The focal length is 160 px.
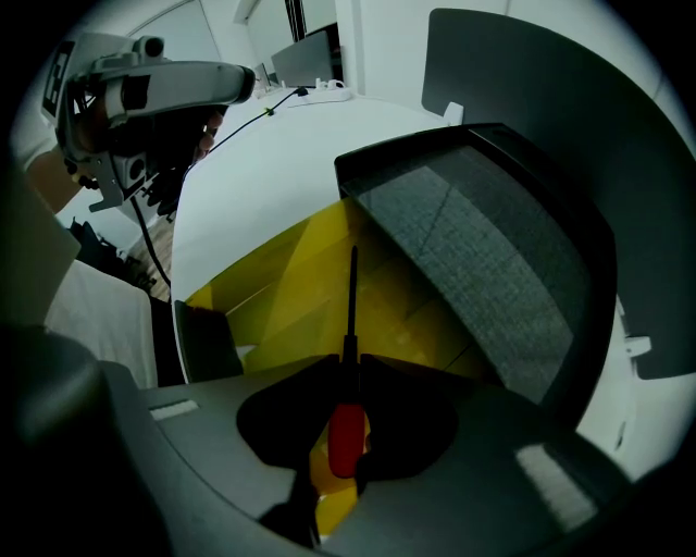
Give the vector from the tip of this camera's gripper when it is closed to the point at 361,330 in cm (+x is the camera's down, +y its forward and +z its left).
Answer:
(-1.1, 1.5, -1.6)

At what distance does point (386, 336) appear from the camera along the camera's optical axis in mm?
118

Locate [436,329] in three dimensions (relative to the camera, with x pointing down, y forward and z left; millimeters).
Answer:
(42, 115, -67)

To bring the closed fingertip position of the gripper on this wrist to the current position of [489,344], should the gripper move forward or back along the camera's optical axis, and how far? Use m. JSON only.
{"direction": "back", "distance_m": 0.046}

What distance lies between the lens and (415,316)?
0.120 m

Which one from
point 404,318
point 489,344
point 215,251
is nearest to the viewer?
point 489,344

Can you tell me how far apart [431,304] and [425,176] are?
0.097 meters

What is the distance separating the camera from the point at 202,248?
0.587 feet

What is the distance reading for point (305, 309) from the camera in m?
0.132

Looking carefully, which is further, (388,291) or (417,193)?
(388,291)

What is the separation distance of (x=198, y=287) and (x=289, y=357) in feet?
0.488

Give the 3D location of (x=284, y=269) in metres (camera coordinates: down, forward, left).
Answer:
(-0.005, 0.138, 0.057)

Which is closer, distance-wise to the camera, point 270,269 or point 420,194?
point 420,194

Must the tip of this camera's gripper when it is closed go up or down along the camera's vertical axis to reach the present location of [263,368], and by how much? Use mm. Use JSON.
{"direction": "down", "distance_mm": 26}

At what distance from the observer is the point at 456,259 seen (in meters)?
0.078

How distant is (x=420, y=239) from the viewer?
8.4 centimetres

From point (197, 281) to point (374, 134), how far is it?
35.9cm

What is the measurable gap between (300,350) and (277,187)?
0.210 metres

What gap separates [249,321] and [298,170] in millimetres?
214

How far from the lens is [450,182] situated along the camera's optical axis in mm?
99

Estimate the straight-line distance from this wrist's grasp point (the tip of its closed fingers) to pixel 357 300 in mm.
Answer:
42

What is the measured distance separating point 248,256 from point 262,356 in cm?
8.4

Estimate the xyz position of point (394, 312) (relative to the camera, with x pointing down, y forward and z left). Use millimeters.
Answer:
(30, 123, -34)

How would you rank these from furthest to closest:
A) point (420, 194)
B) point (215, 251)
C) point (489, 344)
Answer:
point (215, 251) > point (420, 194) > point (489, 344)

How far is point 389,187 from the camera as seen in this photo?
0.329 feet

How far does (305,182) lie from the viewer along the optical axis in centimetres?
20.0
